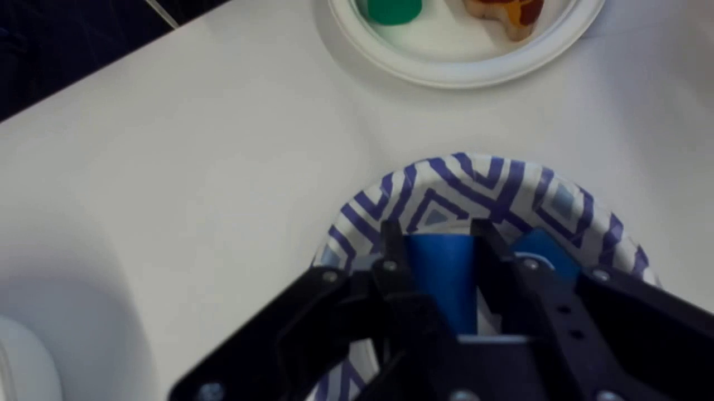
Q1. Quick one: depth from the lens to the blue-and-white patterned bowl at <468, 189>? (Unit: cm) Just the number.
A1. 19

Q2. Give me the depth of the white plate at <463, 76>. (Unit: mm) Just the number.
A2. 217

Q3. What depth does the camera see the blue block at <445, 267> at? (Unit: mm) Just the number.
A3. 150

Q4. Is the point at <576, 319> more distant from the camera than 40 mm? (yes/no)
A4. yes

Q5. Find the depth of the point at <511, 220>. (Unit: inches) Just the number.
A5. 8

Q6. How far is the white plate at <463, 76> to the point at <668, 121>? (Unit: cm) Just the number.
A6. 11

